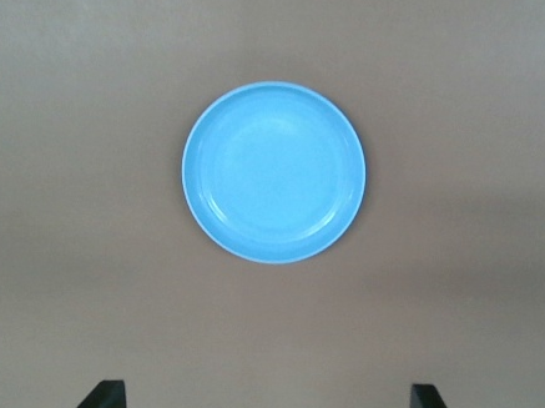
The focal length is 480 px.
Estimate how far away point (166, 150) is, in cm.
53.8
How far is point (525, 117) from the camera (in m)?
0.525
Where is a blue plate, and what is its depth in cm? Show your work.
Position in the image: (272, 159)
Edges: (182, 172), (364, 172)
Apparent size = 364 - 182 = 182 px
True size ≈ 19.8 cm
Distance from the camera = focal length · true size / apparent size = 480 · 19.8 / 182 = 52.2 cm
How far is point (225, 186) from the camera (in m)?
0.543
